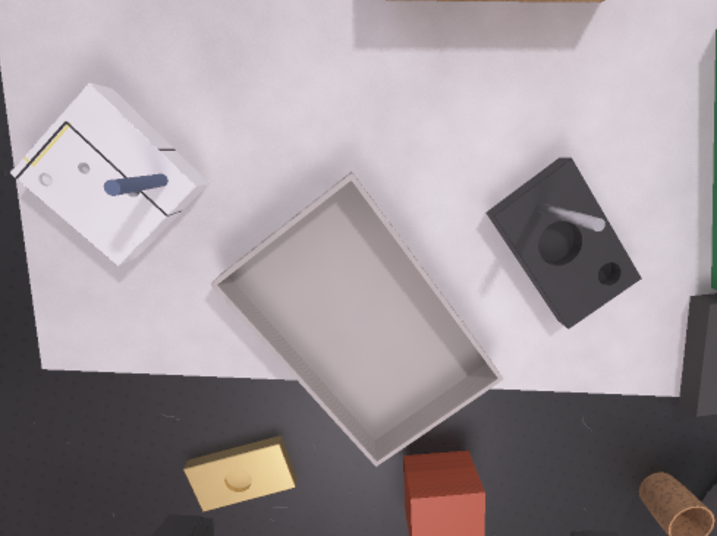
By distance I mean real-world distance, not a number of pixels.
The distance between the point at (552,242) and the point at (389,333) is 10.9 centimeters.
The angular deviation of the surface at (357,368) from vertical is 90 deg.
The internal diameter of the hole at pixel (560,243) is 2.5 centimeters.
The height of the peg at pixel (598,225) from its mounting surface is 6.8 centimeters.
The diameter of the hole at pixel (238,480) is 1.7 centimeters.
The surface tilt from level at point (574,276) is 0 deg.
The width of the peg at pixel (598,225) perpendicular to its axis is 0.5 centimeters.
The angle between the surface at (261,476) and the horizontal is 0 deg.
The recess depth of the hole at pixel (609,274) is 1.1 centimeters.
